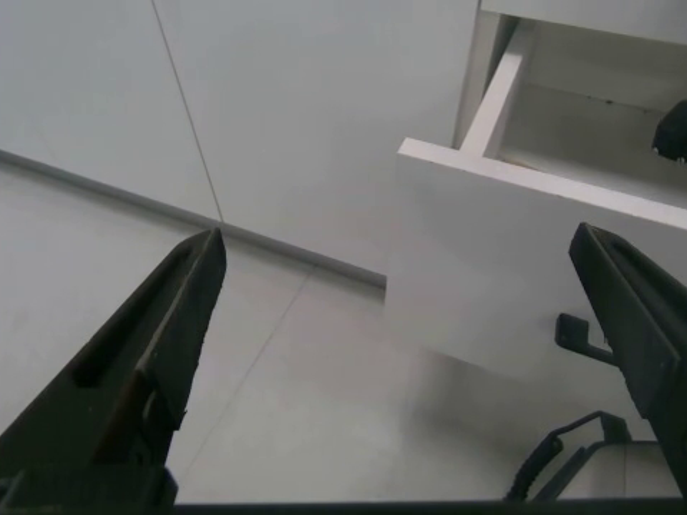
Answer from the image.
depth of the surface at (113, 399) (cm): 7.8
depth of the surface at (624, 205) (cm): 26.4
depth of the surface at (623, 97) (cm): 62.9
depth of the surface at (461, 354) (cm): 43.1
depth of the surface at (228, 199) (cm): 81.0
depth of the surface at (441, 219) (cm): 32.3
